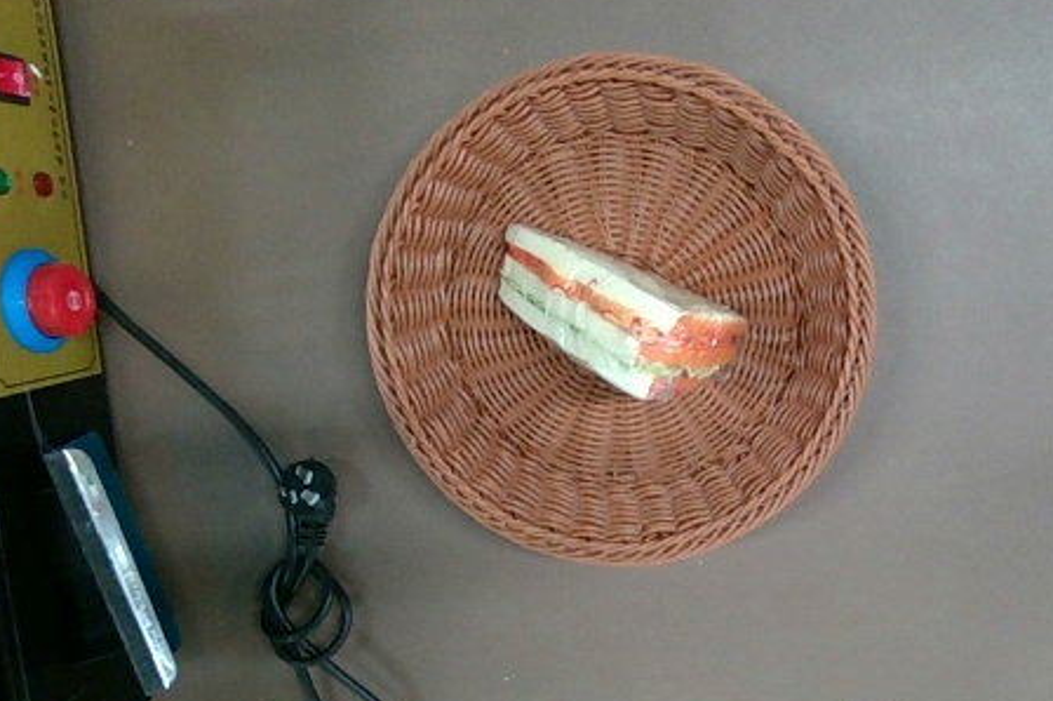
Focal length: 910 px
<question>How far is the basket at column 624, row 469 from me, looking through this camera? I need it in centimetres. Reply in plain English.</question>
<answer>The distance from the camera to the basket at column 624, row 469 is 58.5 cm.</answer>
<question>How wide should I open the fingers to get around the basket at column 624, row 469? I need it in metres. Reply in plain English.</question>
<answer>The real-world width of the basket at column 624, row 469 is close to 0.291 m.</answer>
